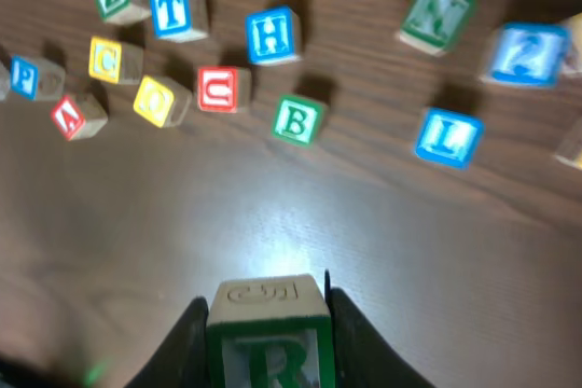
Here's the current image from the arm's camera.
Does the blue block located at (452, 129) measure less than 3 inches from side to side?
yep
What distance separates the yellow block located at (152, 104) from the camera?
10.8 inches
